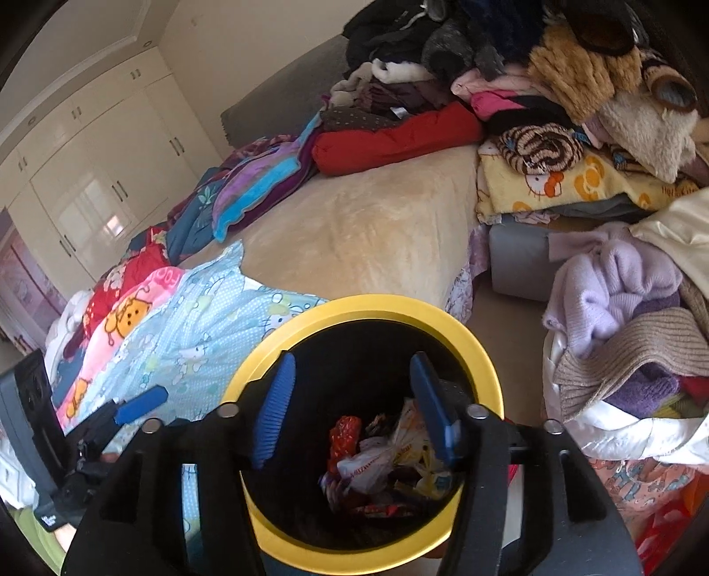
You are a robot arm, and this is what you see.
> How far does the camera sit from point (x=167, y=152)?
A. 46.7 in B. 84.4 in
B
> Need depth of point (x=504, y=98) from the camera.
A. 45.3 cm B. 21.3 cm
A
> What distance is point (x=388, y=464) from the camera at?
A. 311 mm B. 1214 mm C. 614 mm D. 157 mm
A
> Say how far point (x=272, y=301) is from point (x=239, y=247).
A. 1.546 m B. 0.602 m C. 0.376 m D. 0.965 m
C
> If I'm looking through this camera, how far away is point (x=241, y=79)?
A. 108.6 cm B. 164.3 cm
B
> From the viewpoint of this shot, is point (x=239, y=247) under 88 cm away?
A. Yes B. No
A
